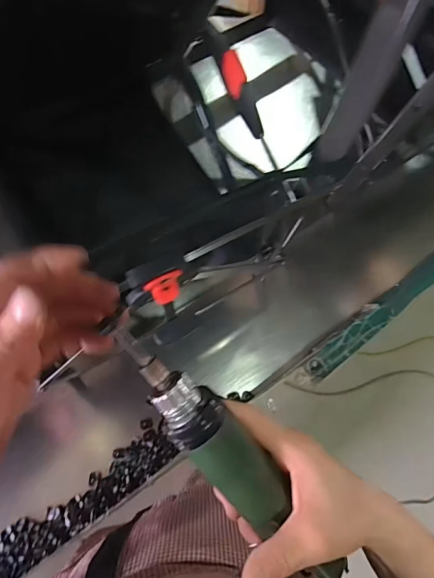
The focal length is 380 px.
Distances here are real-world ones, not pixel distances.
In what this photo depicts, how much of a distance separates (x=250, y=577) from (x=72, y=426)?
824 mm

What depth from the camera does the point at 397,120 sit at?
0.521 metres

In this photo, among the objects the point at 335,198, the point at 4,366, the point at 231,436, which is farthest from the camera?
the point at 335,198

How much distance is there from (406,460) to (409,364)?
0.338 m

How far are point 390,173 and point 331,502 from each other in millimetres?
735

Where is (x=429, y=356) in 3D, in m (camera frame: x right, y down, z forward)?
(0.781, 0.248, 1.376)

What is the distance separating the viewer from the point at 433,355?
1.369m

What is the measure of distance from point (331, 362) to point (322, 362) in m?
0.013

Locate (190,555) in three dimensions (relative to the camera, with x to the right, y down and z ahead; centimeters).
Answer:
(-2.5, 25.5, 35.8)

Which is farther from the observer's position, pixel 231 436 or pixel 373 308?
pixel 373 308

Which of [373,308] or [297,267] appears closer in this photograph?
[373,308]

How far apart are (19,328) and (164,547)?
309 millimetres

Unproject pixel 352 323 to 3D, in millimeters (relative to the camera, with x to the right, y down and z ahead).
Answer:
(217, 56, 600)

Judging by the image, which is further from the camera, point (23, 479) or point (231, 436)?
point (23, 479)

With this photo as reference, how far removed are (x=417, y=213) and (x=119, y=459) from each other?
3.127 ft

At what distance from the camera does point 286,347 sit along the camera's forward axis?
1.024 meters

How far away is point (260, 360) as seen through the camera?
3.320 feet

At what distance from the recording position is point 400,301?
0.615 m

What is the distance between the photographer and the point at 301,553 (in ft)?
0.742

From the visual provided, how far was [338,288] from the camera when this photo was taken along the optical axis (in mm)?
994

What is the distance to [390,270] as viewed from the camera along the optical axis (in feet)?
3.497

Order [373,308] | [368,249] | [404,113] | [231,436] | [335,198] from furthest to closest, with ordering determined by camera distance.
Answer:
1. [368,249]
2. [335,198]
3. [373,308]
4. [404,113]
5. [231,436]

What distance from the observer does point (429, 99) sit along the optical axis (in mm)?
472
